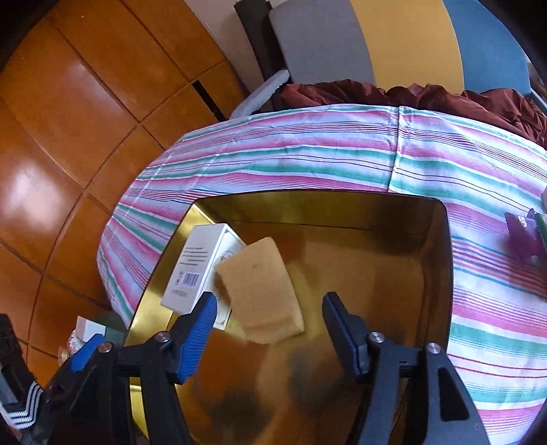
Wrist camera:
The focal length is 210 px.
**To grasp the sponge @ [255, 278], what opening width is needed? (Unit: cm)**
I'd say 4.6 centimetres.

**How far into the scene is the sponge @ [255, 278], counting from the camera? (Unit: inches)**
It's about 6.1 inches away.

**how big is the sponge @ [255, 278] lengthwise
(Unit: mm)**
Roughly 82 millimetres at its longest.

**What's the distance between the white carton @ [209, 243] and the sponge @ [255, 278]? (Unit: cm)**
Roughly 6.8 centimetres.

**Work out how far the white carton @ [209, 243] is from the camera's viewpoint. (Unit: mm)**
Looks like 196 millimetres.

